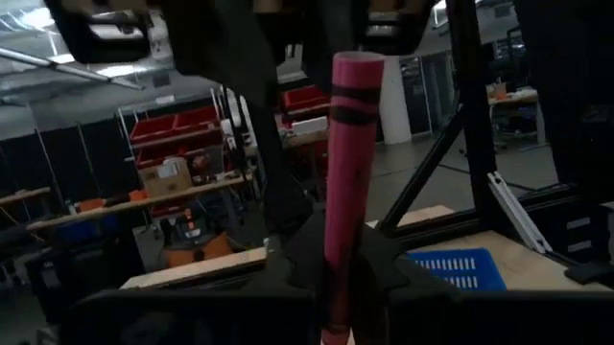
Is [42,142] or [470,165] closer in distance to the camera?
[470,165]

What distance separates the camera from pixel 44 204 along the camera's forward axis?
129.19 inches

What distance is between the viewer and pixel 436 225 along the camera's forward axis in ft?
1.966

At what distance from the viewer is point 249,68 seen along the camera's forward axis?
10.8 cm

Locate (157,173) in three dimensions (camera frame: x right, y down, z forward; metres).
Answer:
(-1.213, -0.012, 2.480)

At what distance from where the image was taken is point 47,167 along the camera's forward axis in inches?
145.82

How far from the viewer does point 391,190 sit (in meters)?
3.440

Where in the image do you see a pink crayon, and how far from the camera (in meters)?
(343,182), 0.067 meters

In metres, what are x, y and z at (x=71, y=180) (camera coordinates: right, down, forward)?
(-2.857, 0.063, 3.695)

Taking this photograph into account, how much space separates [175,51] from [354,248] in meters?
0.118

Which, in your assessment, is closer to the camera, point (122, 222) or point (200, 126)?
point (122, 222)

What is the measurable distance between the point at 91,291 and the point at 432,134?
4164 millimetres

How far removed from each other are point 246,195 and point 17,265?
7.627 ft

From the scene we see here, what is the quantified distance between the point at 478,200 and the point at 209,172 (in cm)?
260.8

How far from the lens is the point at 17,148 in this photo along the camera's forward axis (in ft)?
12.107

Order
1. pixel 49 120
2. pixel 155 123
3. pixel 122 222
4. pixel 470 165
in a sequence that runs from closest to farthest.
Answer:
pixel 470 165 < pixel 122 222 < pixel 155 123 < pixel 49 120

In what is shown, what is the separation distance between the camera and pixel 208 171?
2.863 metres

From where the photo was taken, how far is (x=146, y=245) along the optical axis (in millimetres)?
3165
